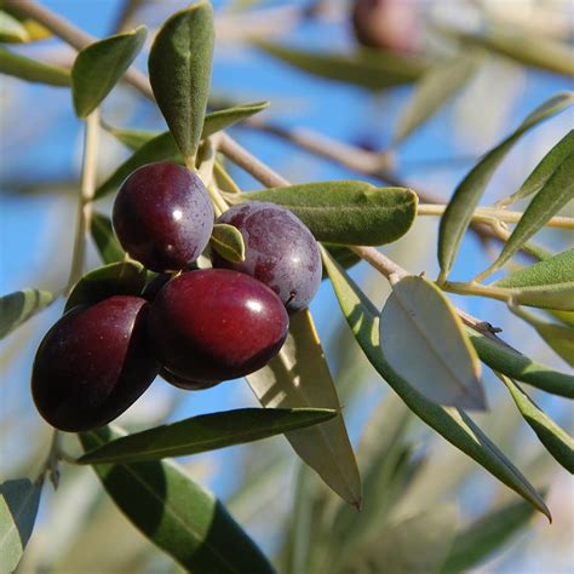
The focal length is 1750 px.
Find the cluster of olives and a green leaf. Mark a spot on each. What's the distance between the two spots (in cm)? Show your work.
Cluster of olives: at (177, 303), depth ≈ 25.8 cm
Green leaf: at (414, 400), depth ≈ 27.7 cm
Offset in the image plane ≈ 4.0 cm
Depth offset = 27.7 - 25.8 = 1.9 cm
Distance = √(offset in the image plane² + depth offset²) = √(4.0² + 1.9²) = 4.4 cm
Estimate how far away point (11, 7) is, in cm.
37.6
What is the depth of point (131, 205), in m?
0.266
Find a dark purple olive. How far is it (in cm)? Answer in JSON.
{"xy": [216, 325], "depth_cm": 25.7}
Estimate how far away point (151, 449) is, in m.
0.299
